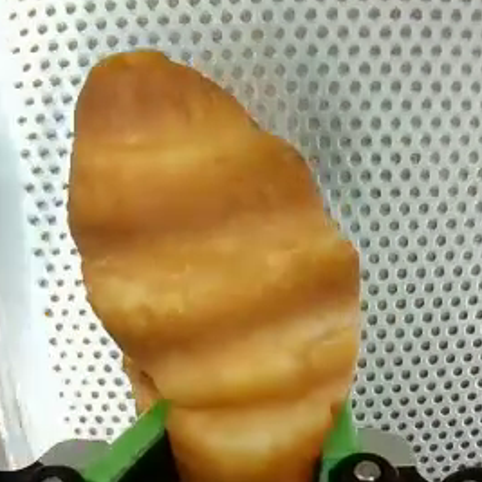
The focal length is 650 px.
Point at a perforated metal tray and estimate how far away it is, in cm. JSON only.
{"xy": [432, 35], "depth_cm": 24.0}
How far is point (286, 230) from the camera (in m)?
0.11
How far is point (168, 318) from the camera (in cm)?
10.9
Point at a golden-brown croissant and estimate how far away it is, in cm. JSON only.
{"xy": [215, 287], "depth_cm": 10.8}
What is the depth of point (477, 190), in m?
0.26
